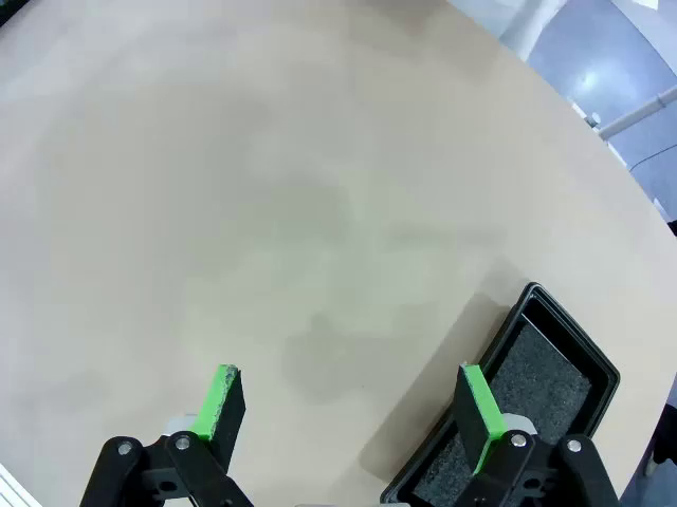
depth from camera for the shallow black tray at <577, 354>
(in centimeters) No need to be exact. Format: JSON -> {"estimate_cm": 26}
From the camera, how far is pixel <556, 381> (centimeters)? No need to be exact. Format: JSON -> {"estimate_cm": 26}
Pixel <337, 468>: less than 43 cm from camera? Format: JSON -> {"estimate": true}
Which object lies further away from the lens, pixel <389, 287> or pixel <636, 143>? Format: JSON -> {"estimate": "pixel <636, 143>"}
